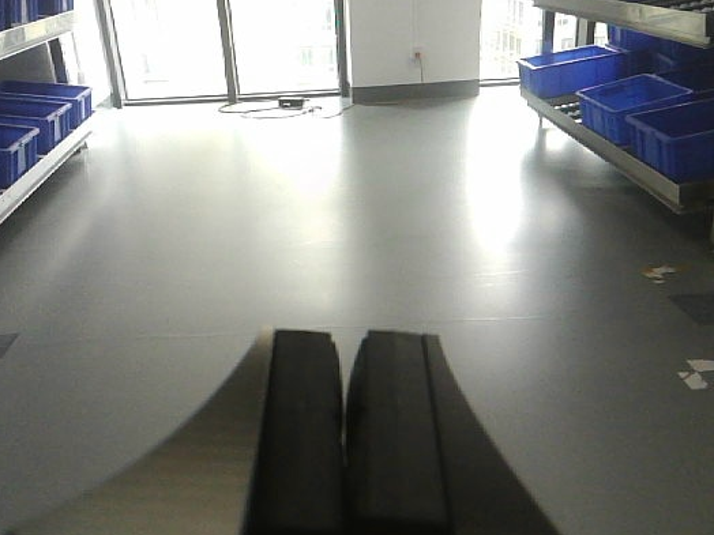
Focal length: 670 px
A straight line from the surface at (297, 244) to the surface at (453, 244) would be 0.56 m long.
The estimated depth of the surface at (176, 339) from the camera is 1.88 m.
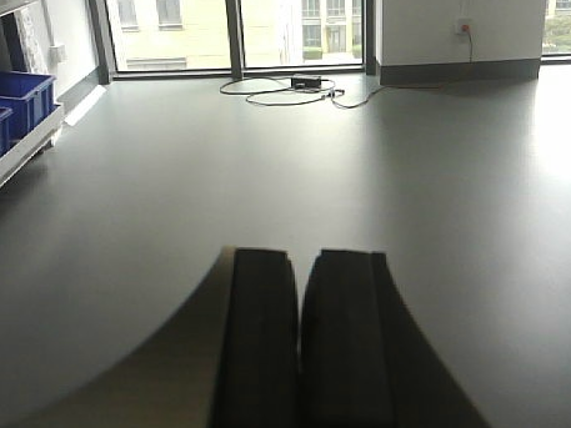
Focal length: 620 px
A straight line from the surface at (0, 327) to the surface at (360, 169) would be 1.39 m long.
The estimated depth of the surface at (178, 170) from the camera is 2.51 m.
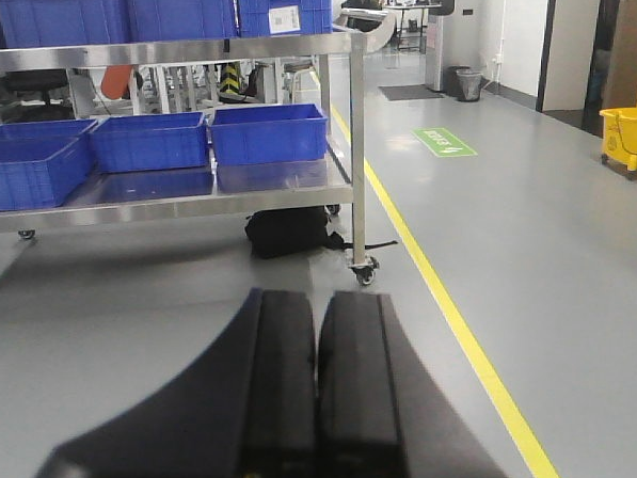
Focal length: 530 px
A straight line from the surface at (354, 442) to the surface at (402, 234) would be 2.26 m long.
The estimated depth of the surface at (631, 324) from the camera is 1.68 m.
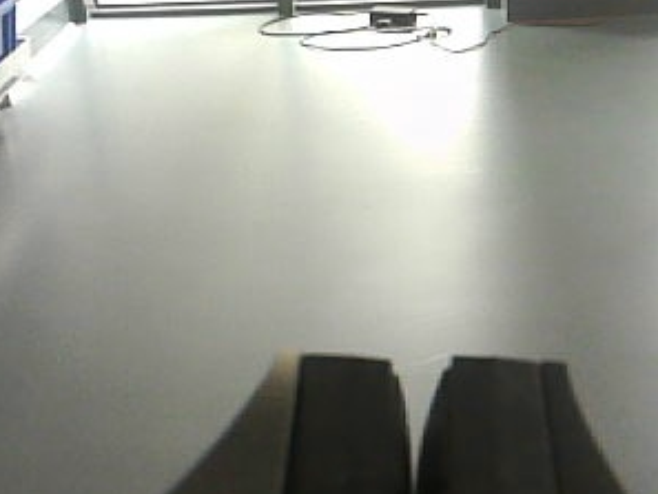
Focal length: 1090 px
A straight line from the surface at (326, 85) to the surface at (264, 439) would be 3.40 m long.
The estimated depth of the surface at (497, 142) from the camera is 2.86 m.
